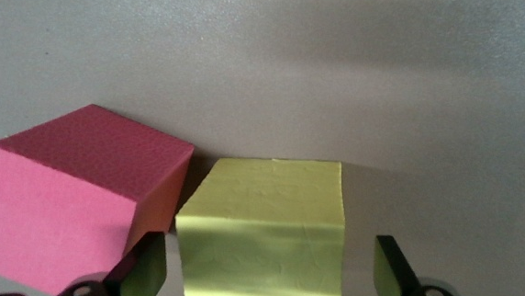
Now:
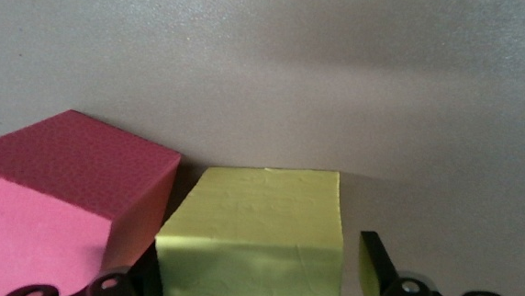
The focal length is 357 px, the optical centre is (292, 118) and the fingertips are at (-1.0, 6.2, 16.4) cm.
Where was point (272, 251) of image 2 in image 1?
[281, 230]
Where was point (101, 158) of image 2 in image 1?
[123, 148]
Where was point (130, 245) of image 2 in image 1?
[150, 225]
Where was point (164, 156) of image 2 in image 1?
[179, 147]
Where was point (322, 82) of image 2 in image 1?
[326, 79]
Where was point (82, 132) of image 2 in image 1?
[104, 125]
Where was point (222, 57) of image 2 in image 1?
[233, 55]
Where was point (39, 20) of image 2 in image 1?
[65, 21]
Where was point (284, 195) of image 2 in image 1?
[291, 182]
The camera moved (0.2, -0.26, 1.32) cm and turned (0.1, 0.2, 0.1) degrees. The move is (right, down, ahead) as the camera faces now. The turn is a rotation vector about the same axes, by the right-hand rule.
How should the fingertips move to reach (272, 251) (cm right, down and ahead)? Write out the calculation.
Match in image 1: (281, 230)
Lens distortion: small
Without the rotation = (281, 230) rotated by (-0.1, -0.2, -0.1) degrees = (280, 231)
Shift in y = 231 − 251 = -20 px
Pixels from centre = 231 − 118 = 113 px
Depth = (focal length × move down − pixels from centre × move ahead) ÷ shift = (357 × (-0.26) − 113 × 1.32) ÷ (-20) = (-92.82 − 149.16) ÷ (-20) = -241.98 ÷ (-20) = 12.1 cm
Right of the camera = (x − centre x) × depth ÷ focal length = (272 − 292) × 12.1 ÷ 357 = -0.7 cm
Down from the camera = (y − centre y) × depth ÷ focal length = (251 − 118) × 12.1 ÷ 357 = 4.5 cm
From the fingertips = (right, down, depth) − fingertips = (-0.7, 4.5, 12.1) − (-1.0, 6.2, 16.4) = (0.3, -1.7, -4.3) cm
Would the fingertips close on that exact spot? no
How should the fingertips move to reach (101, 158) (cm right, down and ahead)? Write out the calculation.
Match in image 1: (123, 148)
Lens distortion: small
Without the rotation = (123, 148) rotated by (-0.1, -0.2, -0.1) degrees = (121, 149)
Shift in x = 121 − 101 = 20 px
Pixels from centre = 121 − 292 = -171 px
Depth = (focal length × move right − pixels from centre × move ahead) ÷ shift = (357 × 0.2 − (-171) × 1.32) ÷ 20 = (71.4 − (-225.72)) ÷ 20 = 297.12 ÷ 20 = 14.9 cm
Right of the camera = (x − centre x) × depth ÷ focal length = (101 − 292) × 14.9 ÷ 357 = -8.0 cm
Down from the camera = (y − centre y) × depth ÷ focal length = (158 − 118) × 14.9 ÷ 357 = 1.7 cm
From the fingertips = (right, down, depth) − fingertips = (-8.0, 1.7, 14.9) − (-1.0, 6.2, 16.4) = (-7.0, -4.5, -1.5) cm
Would the fingertips close on that exact spot? no
